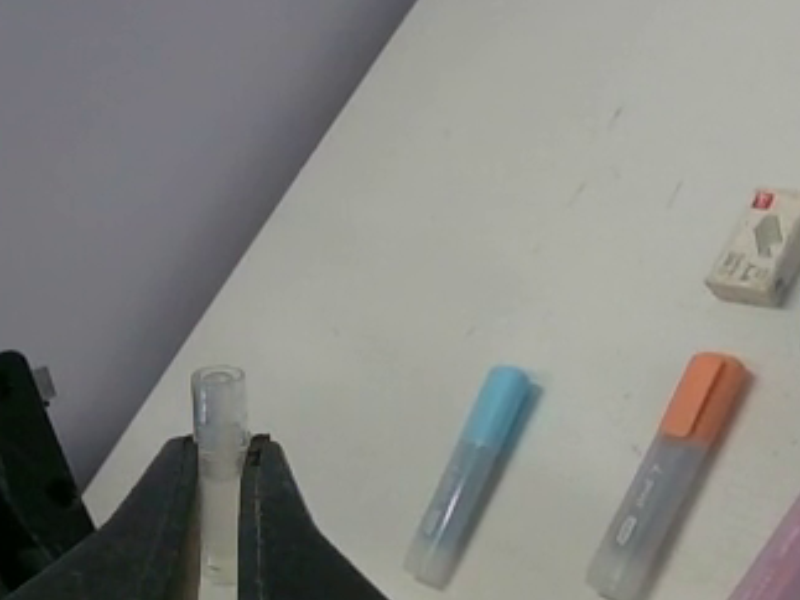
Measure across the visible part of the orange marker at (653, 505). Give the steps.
True size ~ 11.6 cm
Edges: (609, 599), (726, 355)
Size in the image = sqrt((726 - 609)**2 + (599 - 355)**2) = 271 px
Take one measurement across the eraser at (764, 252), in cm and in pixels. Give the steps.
True size ~ 5.7 cm
Edges: (738, 302), (798, 191)
Size in the image = sqrt((798 - 738)**2 + (302 - 191)**2) = 126 px
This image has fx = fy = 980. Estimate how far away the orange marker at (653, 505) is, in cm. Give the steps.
Distance = focal length * true size / size in the image = 980 * 11.6 / 271 = 41.9 cm
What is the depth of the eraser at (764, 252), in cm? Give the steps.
Distance = focal length * true size / size in the image = 980 * 5.7 / 126 = 44.3 cm
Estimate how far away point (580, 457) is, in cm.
46.1
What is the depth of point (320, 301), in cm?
69.5
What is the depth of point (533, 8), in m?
0.709
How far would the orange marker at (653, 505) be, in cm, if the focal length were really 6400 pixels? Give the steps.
Distance = focal length * true size / size in the image = 6400 * 11.6 / 271 = 273.9 cm
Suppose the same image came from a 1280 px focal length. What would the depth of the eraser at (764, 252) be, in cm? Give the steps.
Distance = focal length * true size / size in the image = 1280 * 5.7 / 126 = 57.9 cm
